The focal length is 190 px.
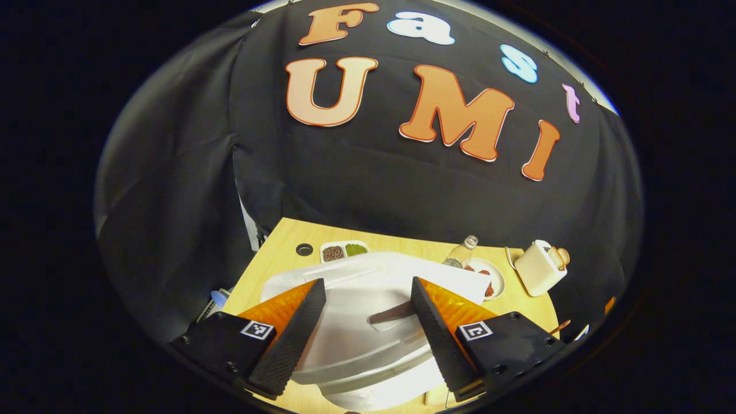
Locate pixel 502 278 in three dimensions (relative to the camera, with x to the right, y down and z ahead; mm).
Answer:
(475, 278, 482)

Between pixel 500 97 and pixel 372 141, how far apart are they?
494 millimetres

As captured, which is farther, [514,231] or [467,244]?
[514,231]

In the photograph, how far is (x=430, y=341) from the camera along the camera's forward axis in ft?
0.264

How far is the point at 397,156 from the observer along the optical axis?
57.9cm

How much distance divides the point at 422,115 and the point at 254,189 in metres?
0.795

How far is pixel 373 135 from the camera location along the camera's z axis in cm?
54.7

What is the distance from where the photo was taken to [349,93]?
0.466 metres

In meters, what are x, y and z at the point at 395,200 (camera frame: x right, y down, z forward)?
(0.101, -0.037, 0.684)

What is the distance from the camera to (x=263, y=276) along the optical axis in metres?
0.431

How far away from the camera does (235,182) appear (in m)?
0.701

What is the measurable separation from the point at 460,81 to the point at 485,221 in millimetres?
629

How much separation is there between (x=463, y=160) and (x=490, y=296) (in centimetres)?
52.1

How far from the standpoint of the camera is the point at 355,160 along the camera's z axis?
61.0 cm

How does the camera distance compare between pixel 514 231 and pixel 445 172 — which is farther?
pixel 514 231

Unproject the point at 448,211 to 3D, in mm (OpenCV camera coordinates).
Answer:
(312, 10, 680)

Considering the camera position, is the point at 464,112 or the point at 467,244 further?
the point at 464,112

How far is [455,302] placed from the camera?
98mm

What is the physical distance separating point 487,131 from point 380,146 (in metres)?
0.375

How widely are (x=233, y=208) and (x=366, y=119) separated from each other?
29.37 inches

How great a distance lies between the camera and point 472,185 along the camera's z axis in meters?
0.597

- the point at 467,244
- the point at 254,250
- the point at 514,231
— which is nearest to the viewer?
the point at 467,244

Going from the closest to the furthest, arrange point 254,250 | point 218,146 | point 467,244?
point 467,244
point 218,146
point 254,250
